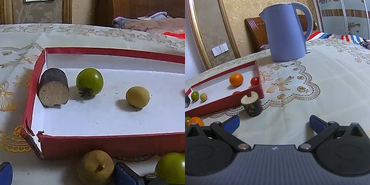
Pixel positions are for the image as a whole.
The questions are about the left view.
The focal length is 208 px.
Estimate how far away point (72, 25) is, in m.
0.585
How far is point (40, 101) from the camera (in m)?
0.228
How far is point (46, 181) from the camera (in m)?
0.157
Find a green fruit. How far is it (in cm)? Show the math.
Location: (89, 83)
Edges: (89, 68), (89, 97)
Apparent size = 97 − 68 = 29 px
Physical size ≈ 3.6 cm
Depth = focal length × physical size / apparent size = 208 × 3.6 / 29 = 25.8 cm
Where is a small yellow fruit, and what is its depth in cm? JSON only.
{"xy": [137, 97], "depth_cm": 22.9}
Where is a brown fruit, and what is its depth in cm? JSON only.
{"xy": [96, 168], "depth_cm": 14.3}
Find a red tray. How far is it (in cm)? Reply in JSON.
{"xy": [148, 144], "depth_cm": 16.2}
